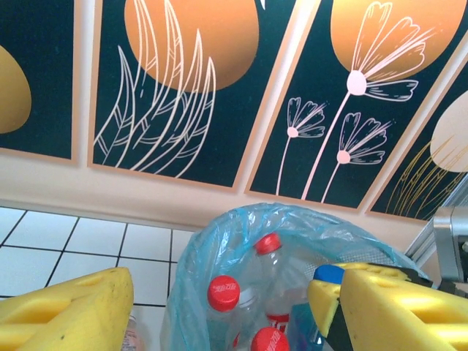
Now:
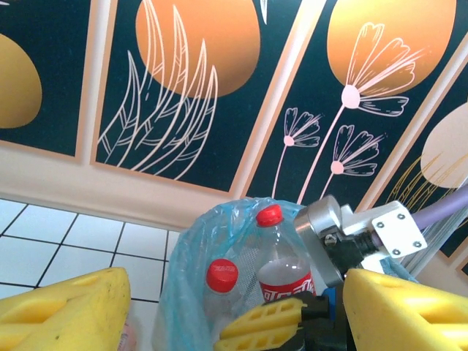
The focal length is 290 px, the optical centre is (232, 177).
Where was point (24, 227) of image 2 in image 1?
[24, 235]
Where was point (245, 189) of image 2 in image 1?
[248, 184]
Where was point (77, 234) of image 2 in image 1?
[79, 239]
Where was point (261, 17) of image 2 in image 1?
[259, 3]
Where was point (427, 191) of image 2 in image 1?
[437, 176]
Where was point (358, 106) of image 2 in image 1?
[365, 92]
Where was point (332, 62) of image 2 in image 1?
[336, 47]
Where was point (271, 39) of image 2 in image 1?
[271, 26]
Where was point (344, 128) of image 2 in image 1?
[350, 116]
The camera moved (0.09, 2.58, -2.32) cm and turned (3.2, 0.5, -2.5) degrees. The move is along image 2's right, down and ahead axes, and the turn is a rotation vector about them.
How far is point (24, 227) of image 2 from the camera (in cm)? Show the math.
Match in image 1: (24, 235)
Lens distortion: small
Without the rotation = (24, 235) rotated by (-3.2, -0.5, 2.5) degrees = (15, 243)
Disparity in y = 243 - 227 = 16 px
Pixels from centre = 243 - 177 = 66 px
Depth = (focal length · move down - pixels from centre · move ahead) / disparity = (290 · 2.58 - 66 · (-2.32)) / 16 = (748.2 - (-153.12)) / 16 = 901.32 / 16 = 56.3 cm
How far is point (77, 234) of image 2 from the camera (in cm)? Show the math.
Match in image 1: (79, 239)
Lens distortion: small
Without the rotation = (79, 239) rotated by (-3.2, -0.5, 2.5) degrees = (71, 250)
Disparity in y = 250 - 234 = 16 px
Pixels from centre = 250 - 177 = 73 px
Depth = (focal length · move down - pixels from centre · move ahead) / disparity = (290 · 2.58 - 73 · (-2.32)) / 16 = (748.2 - (-169.36)) / 16 = 917.56 / 16 = 57.3 cm
